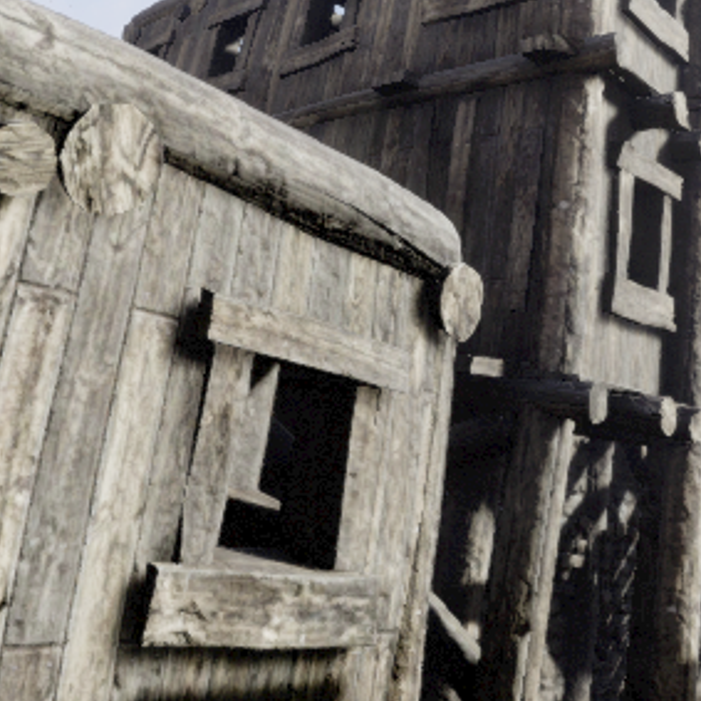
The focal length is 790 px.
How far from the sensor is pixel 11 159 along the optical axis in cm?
263

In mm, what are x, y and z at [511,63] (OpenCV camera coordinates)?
(1449, -2605, 6910)

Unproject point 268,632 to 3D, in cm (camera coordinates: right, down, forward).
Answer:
(-36, 121, 363)

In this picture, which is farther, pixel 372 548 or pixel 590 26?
pixel 590 26

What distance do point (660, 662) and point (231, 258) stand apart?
5850 millimetres

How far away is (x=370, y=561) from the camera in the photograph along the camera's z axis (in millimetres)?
4198

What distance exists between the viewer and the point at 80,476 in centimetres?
303

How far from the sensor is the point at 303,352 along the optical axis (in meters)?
3.66

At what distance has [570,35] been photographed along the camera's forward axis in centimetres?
662

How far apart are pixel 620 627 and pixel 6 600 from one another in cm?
1002

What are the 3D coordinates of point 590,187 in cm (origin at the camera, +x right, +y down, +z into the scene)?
(197, -137, 645)

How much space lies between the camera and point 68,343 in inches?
116

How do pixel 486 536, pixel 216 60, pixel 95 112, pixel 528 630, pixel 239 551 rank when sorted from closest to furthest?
pixel 95 112 < pixel 239 551 < pixel 528 630 < pixel 486 536 < pixel 216 60

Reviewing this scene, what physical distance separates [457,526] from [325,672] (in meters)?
5.08

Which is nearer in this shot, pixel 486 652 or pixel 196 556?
pixel 196 556

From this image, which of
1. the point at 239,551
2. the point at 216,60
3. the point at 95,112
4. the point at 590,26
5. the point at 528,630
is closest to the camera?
the point at 95,112

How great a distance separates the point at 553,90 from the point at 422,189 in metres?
1.49

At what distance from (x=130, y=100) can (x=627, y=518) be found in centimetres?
1021

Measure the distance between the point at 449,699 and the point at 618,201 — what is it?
5.35 m

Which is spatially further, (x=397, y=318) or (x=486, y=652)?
(x=486, y=652)

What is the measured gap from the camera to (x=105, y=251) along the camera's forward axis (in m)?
3.04

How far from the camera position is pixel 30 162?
8.78 ft

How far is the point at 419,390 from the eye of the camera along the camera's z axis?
174 inches
